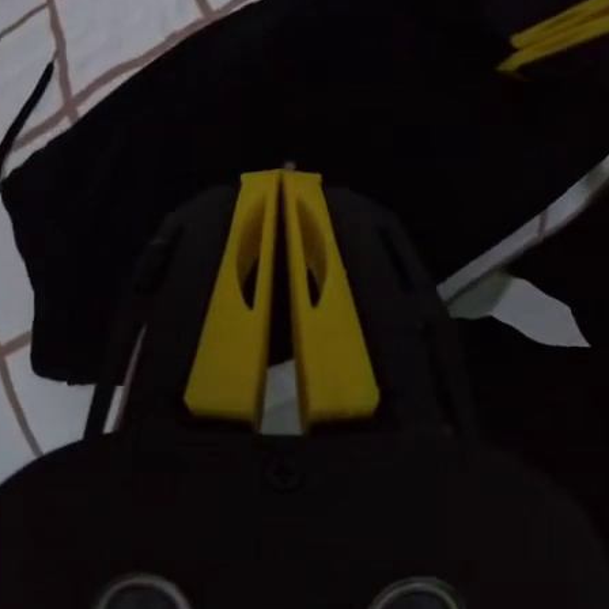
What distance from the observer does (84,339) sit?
1.168 ft

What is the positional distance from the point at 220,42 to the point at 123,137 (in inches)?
5.90

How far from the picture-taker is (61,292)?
0.348m

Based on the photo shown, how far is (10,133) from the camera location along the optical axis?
35.6 cm

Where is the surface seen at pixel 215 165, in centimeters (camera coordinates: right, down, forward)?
(-8.6, -13.2, 34.5)

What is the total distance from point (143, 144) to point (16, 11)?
1.293 ft

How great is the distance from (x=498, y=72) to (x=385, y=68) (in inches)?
5.24

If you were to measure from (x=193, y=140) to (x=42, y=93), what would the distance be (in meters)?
0.245

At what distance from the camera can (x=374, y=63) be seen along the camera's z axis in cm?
33.7

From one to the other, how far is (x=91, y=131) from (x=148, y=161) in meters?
0.078

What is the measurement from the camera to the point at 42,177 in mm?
332

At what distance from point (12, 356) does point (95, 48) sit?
40.5 centimetres

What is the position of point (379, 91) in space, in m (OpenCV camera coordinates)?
(0.082, -0.209, 0.341)

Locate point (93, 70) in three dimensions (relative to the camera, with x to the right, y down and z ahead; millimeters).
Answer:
(-262, -273, 357)

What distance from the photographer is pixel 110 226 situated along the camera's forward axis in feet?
1.136

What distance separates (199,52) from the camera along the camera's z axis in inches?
13.12

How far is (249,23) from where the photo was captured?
330mm

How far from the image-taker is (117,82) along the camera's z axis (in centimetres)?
35.8
